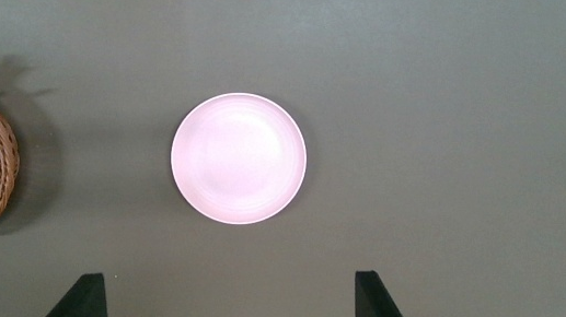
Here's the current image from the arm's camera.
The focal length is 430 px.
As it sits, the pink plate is 1.9cm tall.
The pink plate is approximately 19.6cm in width.
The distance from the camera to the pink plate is 63.4cm.
